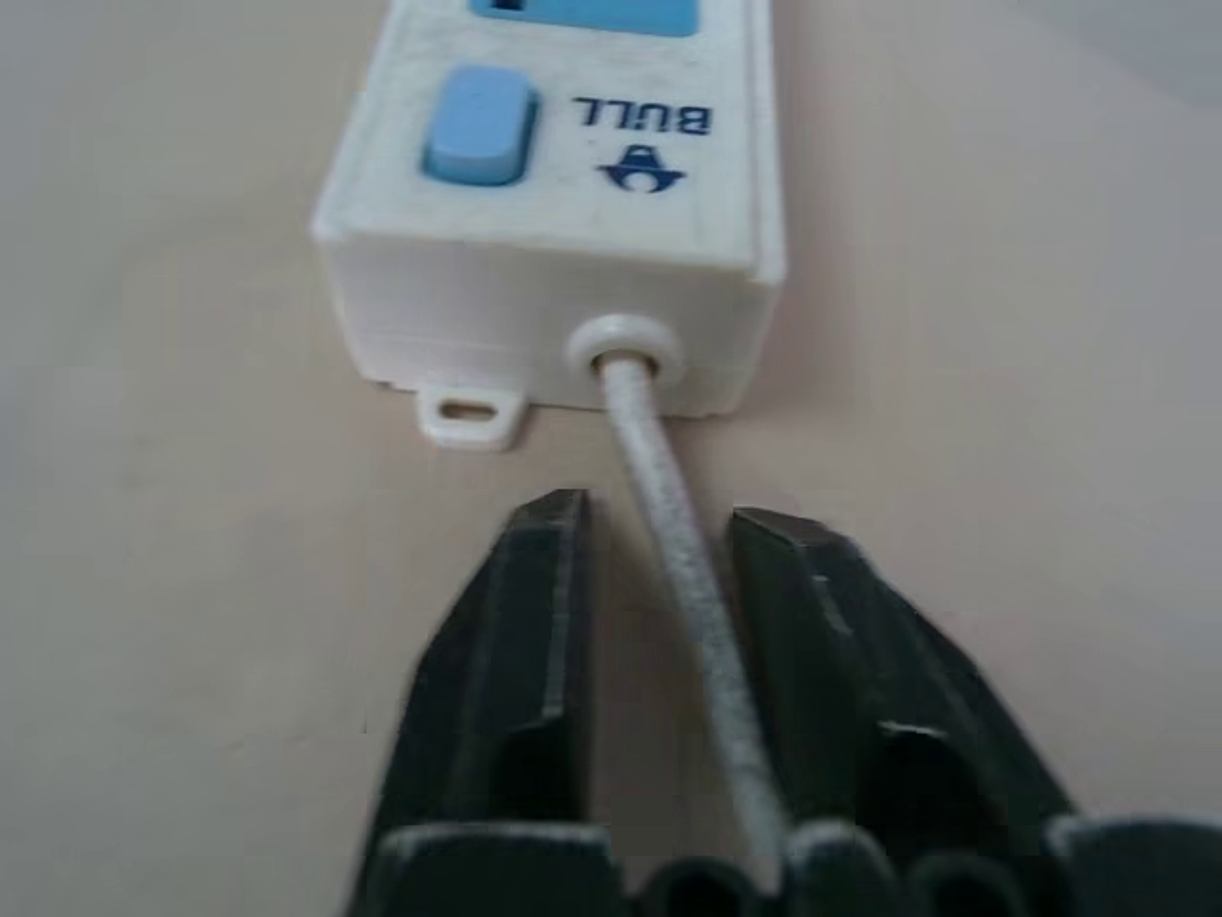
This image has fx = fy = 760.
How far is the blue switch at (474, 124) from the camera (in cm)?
10.2
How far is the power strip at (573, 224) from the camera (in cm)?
10.4
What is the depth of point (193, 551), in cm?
11.0
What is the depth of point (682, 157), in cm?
11.2
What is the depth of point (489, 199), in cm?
10.2
